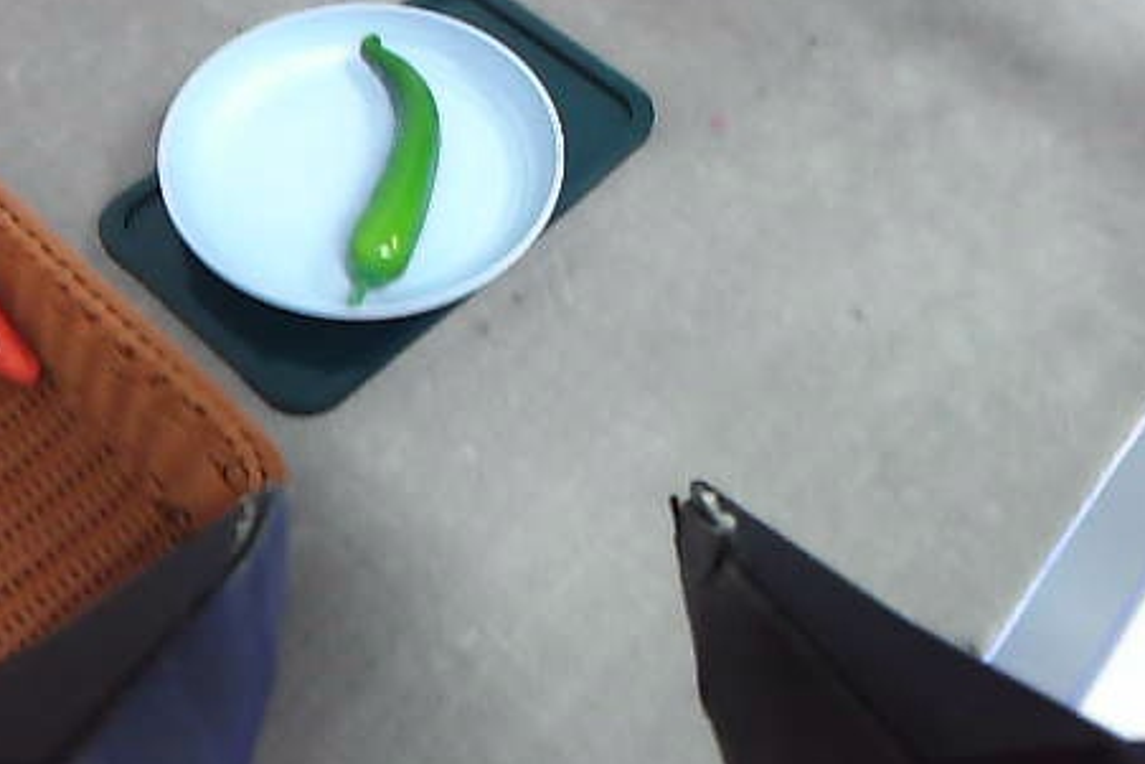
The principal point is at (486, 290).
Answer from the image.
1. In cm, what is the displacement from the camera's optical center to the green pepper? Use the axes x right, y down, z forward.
[-4.8, -2.6, 55.0]
